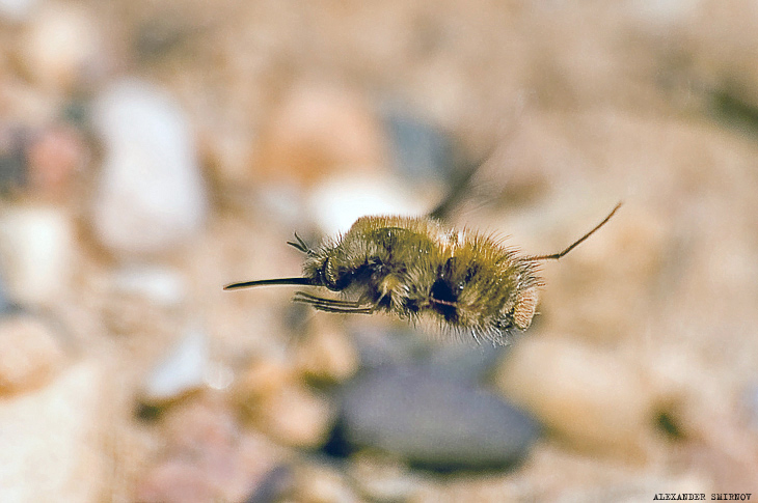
Based on this photo, what's the distance between the white stone at (x=146, y=171) and the bee fly at (x=424, y=275), in mm? Roughly is fine. Leave out the unit. Answer: 29
Looking at this photo, what's the depth of the blurry pebble at (x=433, y=419), in mm? Roughly is fine. Leave out the unit. Answer: 58
Where along the depth axis is the white stone at (x=146, y=171), counting from the camera, in mm? Roughly is fine. Leave out the unit. Answer: 68
Distance of the bee fly at (x=424, y=275) from camera < 30mm? Yes or no? Answer: No.
Estimate the true distance between the spot at pixel (x=576, y=140) and the blurry pebble at (x=433, y=419). (Unit: mm) Roughly is fine. Leave out the unit. Answer: 33
How much distance separates the camera from the spot at pixel (x=65, y=297), in mm? Roughly is fine. Leave out the unit. Answer: 64
Based on this photo, what's the distance between the spot at pixel (x=65, y=297) and the spot at pixel (x=361, y=410), in mm? Roughly is fine. Leave out the unit. Answer: 20
Range to the spot at pixel (x=576, y=140), in mm? Roughly is fine. Leave out the unit. Answer: 83
